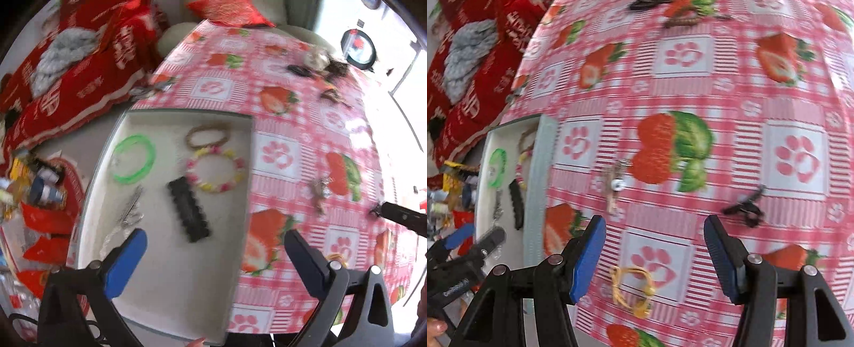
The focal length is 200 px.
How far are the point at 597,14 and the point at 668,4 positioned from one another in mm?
158

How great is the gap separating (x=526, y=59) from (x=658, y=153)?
433mm

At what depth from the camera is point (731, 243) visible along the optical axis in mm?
84

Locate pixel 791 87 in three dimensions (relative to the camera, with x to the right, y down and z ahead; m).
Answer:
(0.156, -0.089, 0.156)

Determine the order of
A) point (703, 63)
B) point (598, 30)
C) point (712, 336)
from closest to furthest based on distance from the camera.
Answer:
point (712, 336) → point (703, 63) → point (598, 30)

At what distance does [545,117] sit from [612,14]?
0.24 meters

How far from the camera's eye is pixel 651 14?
0.831ft

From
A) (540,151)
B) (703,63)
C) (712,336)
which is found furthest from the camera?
(540,151)

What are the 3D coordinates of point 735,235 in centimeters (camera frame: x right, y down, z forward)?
(8.3, 5.6, 16.2)

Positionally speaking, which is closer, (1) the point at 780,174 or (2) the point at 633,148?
(1) the point at 780,174

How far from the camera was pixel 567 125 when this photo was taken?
269mm

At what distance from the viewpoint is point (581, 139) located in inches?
9.96

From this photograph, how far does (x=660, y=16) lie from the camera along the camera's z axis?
9.63 inches

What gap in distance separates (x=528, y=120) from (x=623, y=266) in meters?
0.25

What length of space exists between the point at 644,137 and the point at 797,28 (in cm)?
25.9

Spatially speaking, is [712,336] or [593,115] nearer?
[712,336]

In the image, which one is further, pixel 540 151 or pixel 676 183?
pixel 540 151

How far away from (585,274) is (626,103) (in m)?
0.20

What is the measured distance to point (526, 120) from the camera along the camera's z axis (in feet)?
0.92

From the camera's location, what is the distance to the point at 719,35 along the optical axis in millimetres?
200

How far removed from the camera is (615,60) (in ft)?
0.84

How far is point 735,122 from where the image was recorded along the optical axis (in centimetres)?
17.8

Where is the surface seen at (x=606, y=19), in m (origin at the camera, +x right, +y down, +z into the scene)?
(-0.069, -0.285, 0.297)
